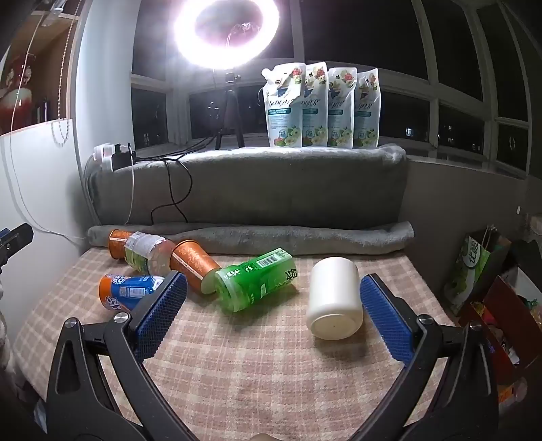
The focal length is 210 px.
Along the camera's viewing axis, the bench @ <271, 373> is 18.9cm out.
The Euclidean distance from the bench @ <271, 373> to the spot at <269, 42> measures 61.0cm.
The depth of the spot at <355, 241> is 37.5cm.
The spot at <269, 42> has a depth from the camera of 36.8cm.
